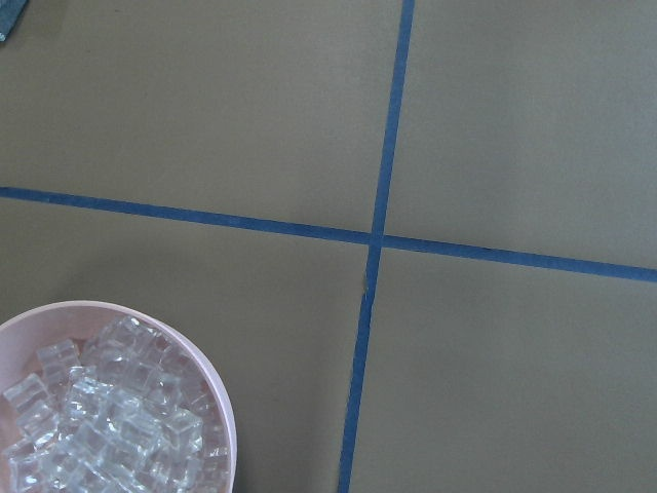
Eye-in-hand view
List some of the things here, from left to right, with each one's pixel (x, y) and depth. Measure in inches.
- pink bowl: [21, 337]; 12.8 in
- clear plastic cube: [23, 394]; 13.6 in
- clear plastic cube: [23, 448]; 13.3 in
- clear plastic cube: [39, 423]; 13.4 in
- clear plastic cube: [59, 466]; 12.9 in
- clear plastic cube: [65, 353]; 14.0 in
- clear plastic cube: [76, 374]; 13.8 in
- clear plastic cube: [85, 399]; 13.1 in
- clear plastic cube: [91, 443]; 12.9 in
- clear plastic cube: [113, 364]; 13.4 in
- clear plastic cube: [138, 373]; 13.2 in
- clear plastic cube: [141, 431]; 12.9 in
- clear plastic cube: [163, 395]; 13.1 in
- clear plastic cube: [182, 429]; 12.8 in
- clear plastic cube: [184, 473]; 12.8 in
- clear plastic cube: [215, 440]; 12.9 in

